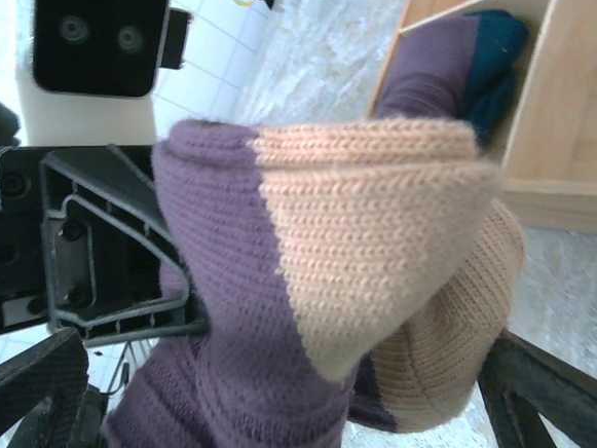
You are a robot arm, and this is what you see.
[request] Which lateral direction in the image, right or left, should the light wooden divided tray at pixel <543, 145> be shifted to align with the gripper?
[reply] Left.
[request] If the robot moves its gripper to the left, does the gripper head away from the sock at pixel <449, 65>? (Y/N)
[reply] Y.
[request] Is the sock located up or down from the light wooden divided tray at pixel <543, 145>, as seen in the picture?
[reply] Up.
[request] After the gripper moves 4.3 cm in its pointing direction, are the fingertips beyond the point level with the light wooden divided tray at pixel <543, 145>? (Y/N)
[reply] N.
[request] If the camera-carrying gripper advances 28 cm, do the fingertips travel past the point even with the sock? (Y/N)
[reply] Y.
